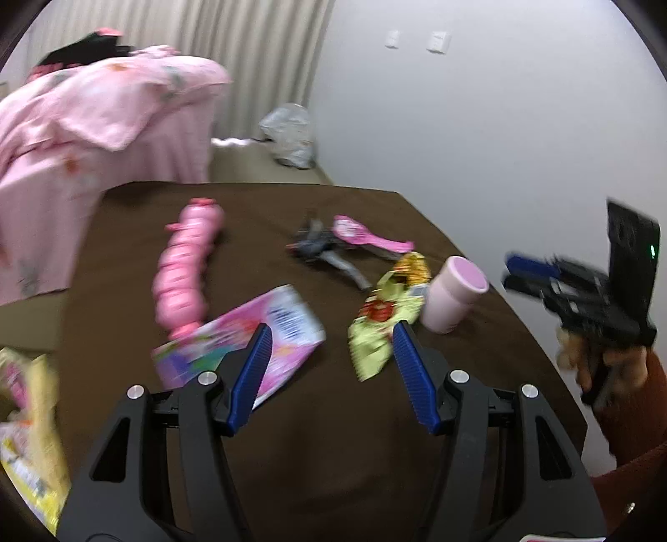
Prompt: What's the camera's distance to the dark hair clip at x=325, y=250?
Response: 25cm

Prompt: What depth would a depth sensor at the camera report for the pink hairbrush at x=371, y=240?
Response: 30cm

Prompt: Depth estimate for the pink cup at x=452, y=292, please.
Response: 22cm

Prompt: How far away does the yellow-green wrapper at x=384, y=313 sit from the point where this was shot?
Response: 22cm

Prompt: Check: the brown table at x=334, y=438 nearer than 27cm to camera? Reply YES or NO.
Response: YES

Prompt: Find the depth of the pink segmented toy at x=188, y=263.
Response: 18cm

